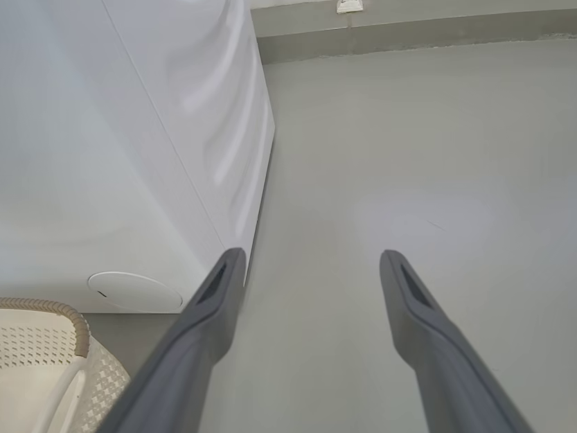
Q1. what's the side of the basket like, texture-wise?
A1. it has a woven-looking pattern with lots of little holes or bumps.

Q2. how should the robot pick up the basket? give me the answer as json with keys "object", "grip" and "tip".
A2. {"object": "basket", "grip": "pinch the rim gently", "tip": "lift slowly and keep it level so it doesn't tip"}

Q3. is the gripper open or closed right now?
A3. it's open

Q4. How much is the distance from the spot at pixel 82,283 to the spot at pixel 258,77? Give it in centimetres.
A4. I get 38.5 centimetres.

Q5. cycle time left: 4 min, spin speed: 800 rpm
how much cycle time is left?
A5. there are 4 minutes left in the cycle.

